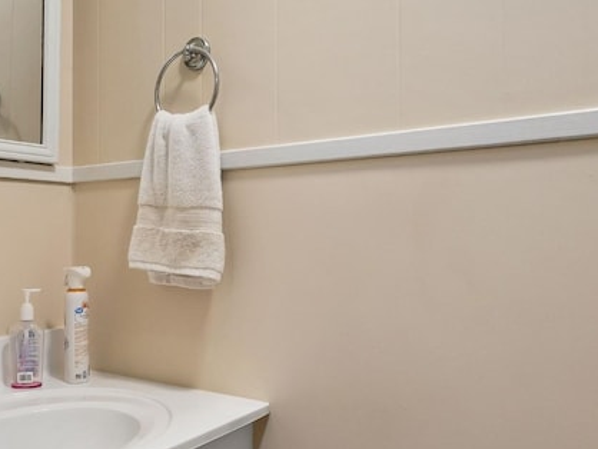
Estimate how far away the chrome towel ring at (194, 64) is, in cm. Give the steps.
Opposite edges: (208, 42), (208, 109)
Real size ≈ 13.2 cm
Size in the image = 109 - 42 = 67 px
Focal length ≈ 590 px
Depth = focal length · real size / size in the image = 590 · 13.2 / 67 = 116.2 cm
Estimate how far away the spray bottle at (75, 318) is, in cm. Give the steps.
Opposite edges: (77, 266), (76, 382)
Real size ≈ 24.3 cm
Size in the image = √((77 - 76)² + (382 - 266)²) = 116 px
Depth = focal length · real size / size in the image = 590 · 24.3 / 116 = 123.6 cm
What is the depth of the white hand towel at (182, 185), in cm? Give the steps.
Opposite edges: (204, 105), (188, 288)
Real size ≈ 34.4 cm
Size in the image = √((204 - 188)² + (288 - 105)²) = 184 px
Depth = focal length · real size / size in the image = 590 · 34.4 / 184 = 110.3 cm
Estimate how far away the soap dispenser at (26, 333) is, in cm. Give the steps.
Opposite edges: (27, 289), (26, 390)
Real size ≈ 20.7 cm
Size in the image = √((27 - 26)² + (390 - 289)²) = 101 px
Depth = focal length · real size / size in the image = 590 · 20.7 / 101 = 120.9 cm
